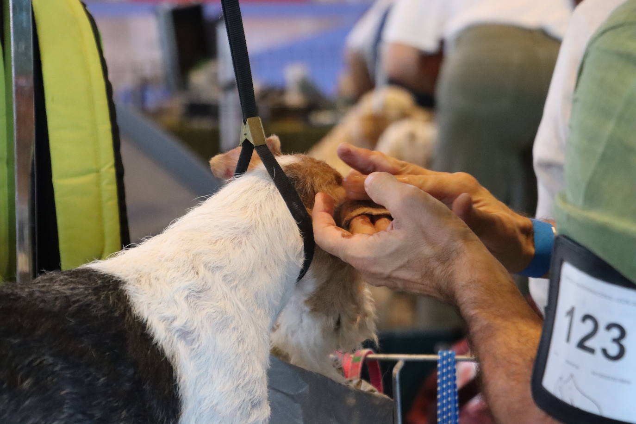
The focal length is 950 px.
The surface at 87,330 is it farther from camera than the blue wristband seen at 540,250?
No.
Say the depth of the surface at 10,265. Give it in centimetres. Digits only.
81.1
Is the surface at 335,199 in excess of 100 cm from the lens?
No.
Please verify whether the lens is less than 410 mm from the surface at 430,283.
No.
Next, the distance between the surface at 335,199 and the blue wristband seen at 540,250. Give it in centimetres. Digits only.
22.5
